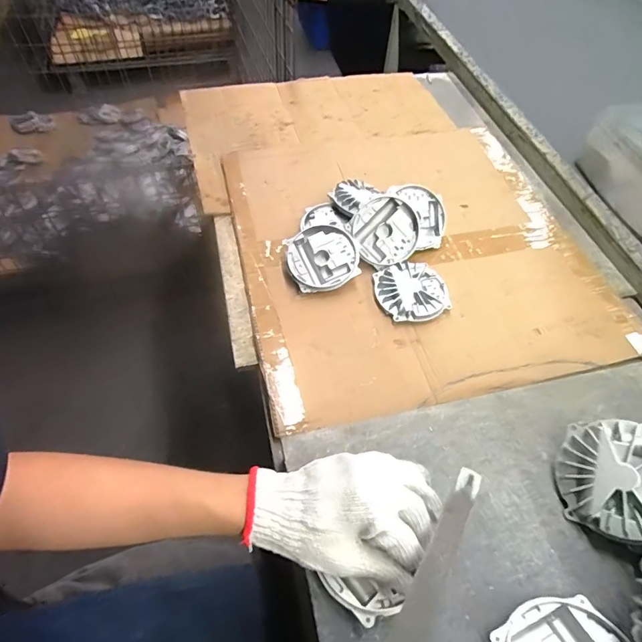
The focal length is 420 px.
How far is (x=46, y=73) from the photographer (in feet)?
7.198

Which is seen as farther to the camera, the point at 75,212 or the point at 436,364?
the point at 75,212

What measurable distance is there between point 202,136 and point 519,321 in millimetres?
721

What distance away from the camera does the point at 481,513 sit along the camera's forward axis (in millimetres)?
420

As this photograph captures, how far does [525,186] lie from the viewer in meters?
0.849

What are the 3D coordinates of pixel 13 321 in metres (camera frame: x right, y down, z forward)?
(-1.075, 0.001, 1.485)

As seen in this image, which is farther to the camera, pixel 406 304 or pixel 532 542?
pixel 406 304

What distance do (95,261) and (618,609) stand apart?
156.5 cm

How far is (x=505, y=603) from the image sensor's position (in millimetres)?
375

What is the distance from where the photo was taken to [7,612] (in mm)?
419

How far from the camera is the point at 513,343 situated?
0.631 m

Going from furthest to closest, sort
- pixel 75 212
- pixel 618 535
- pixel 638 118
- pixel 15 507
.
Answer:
pixel 75 212
pixel 638 118
pixel 618 535
pixel 15 507

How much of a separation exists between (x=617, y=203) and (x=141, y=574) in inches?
37.99

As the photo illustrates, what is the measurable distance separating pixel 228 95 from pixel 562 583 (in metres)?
1.049

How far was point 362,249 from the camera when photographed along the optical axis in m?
0.682

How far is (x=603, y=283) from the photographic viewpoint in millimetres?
703

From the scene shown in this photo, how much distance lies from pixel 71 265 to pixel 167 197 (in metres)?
0.398

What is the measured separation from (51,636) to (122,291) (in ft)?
4.153

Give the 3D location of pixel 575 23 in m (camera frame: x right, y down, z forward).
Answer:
(1.097, -1.282, 1.830)

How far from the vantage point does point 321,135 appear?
90.8 cm

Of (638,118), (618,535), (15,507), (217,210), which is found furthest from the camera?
(638,118)

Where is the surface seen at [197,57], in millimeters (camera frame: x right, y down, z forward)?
(-692, -1479, 2379)

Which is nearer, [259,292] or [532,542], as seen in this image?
[532,542]
